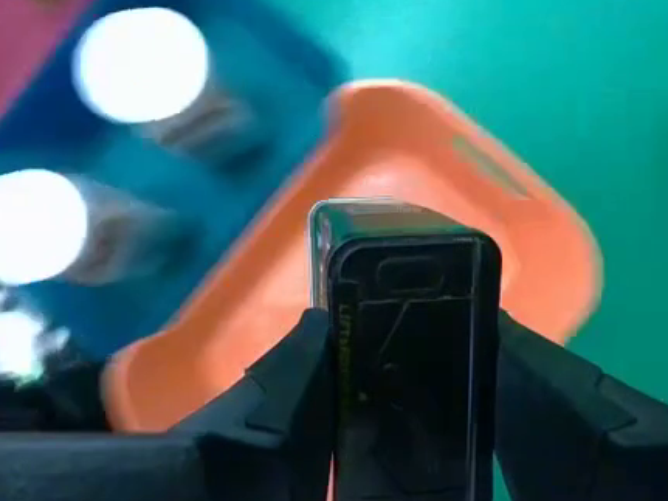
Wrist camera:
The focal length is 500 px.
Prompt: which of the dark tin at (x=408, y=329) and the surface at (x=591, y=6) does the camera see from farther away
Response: the surface at (x=591, y=6)

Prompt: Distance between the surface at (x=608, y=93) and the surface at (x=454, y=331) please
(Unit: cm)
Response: around 26.8 cm

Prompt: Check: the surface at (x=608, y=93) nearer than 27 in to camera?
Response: yep

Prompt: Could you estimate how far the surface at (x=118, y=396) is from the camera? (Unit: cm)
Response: around 23.9 cm

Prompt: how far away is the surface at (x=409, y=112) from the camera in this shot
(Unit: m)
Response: around 0.235 m

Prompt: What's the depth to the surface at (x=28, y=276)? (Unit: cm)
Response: around 20.4 cm

